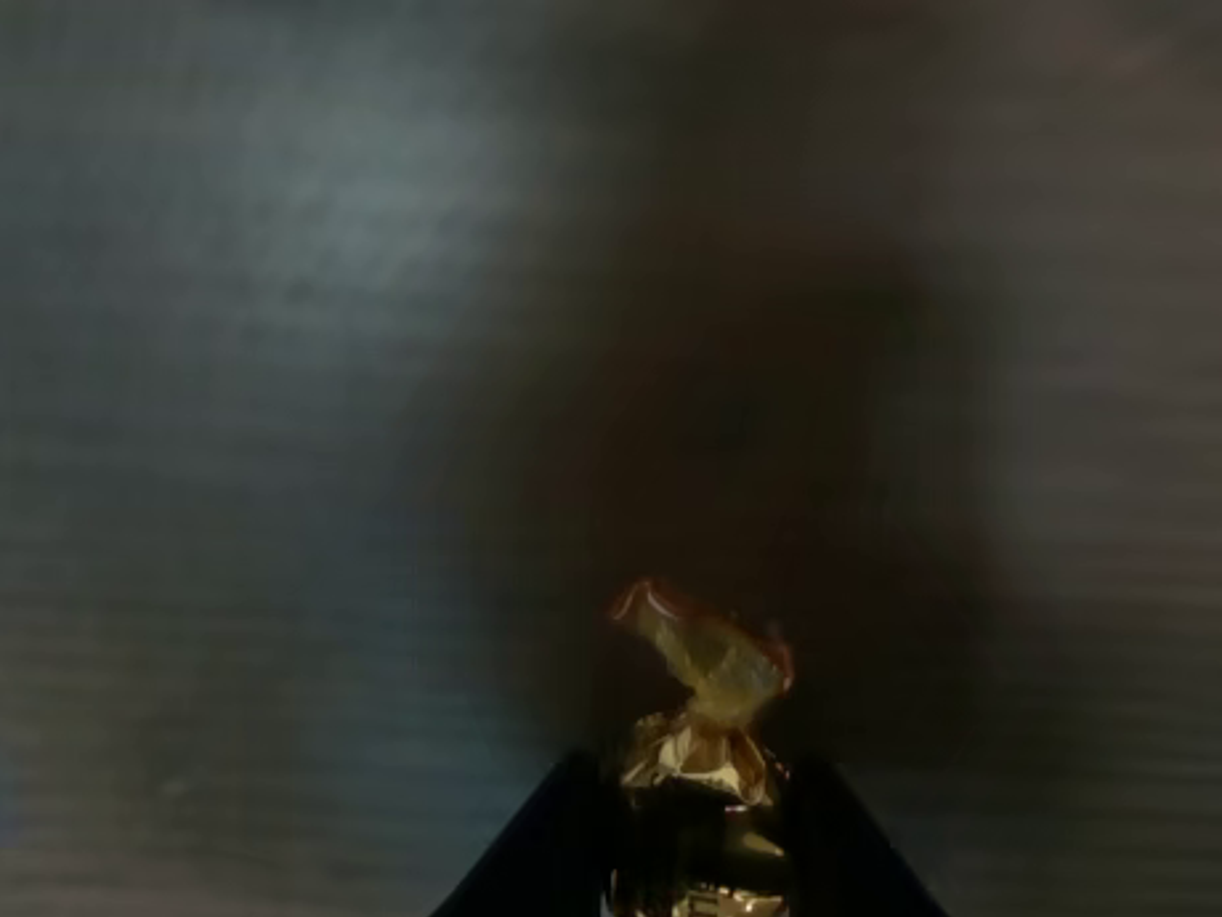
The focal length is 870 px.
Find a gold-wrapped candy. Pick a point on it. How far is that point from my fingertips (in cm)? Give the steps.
Where the fingertips would meet: at (717, 751), depth ≈ 9.9 cm
Gold-wrapped candy: at (699, 878), depth ≈ 8.8 cm
Forward = object depth - fingertip depth = 8.8 - 9.9 = -1.1 cm
Right of the fingertips ≈ -0.2 cm
Down from the fingertips ≈ 0.9 cm
Straight-line distance = sqrt(forward^2 + right^2 + down^2) = sqrt((-1.1)^2 + (-0.2)^2 + 0.9^2) = 1.4 cm
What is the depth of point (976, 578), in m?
0.10
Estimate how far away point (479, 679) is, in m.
0.10
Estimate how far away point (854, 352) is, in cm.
9.5
